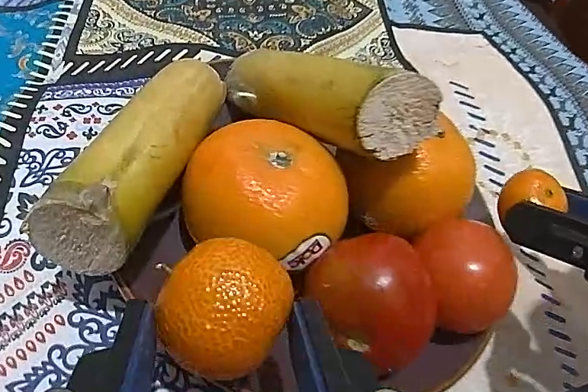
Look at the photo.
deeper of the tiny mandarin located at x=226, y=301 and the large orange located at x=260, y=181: large orange
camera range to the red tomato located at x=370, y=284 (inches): 5.5
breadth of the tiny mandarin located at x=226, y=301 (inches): 1.4
